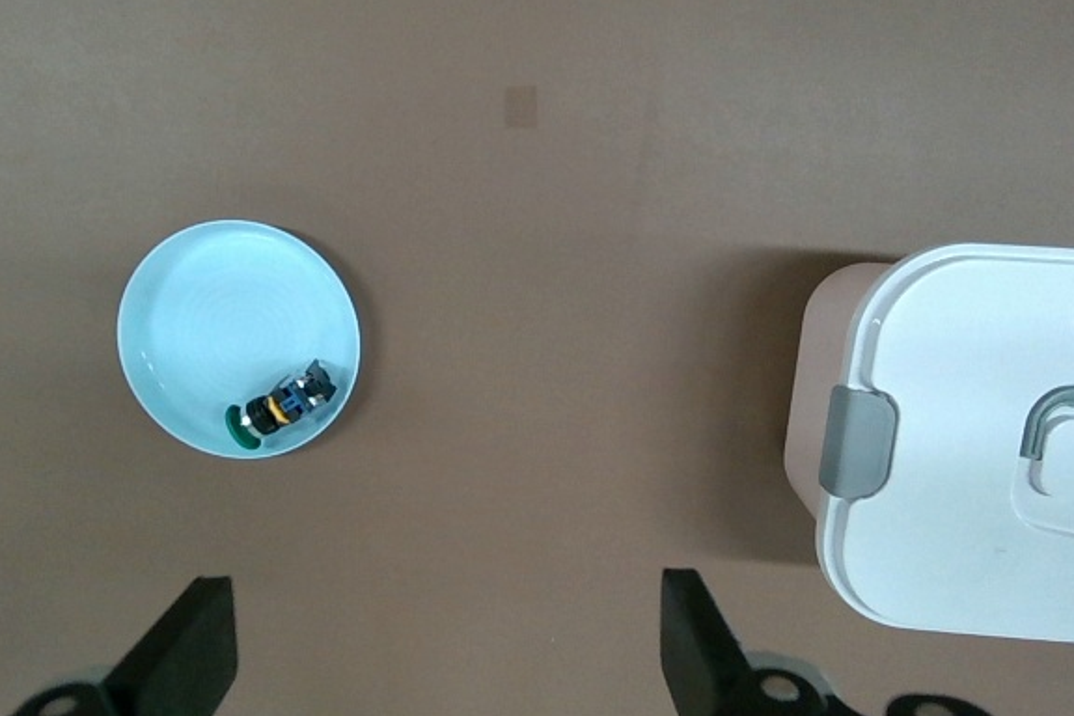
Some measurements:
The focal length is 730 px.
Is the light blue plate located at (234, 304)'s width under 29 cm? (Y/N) Y
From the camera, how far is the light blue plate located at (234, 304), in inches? about 22 in
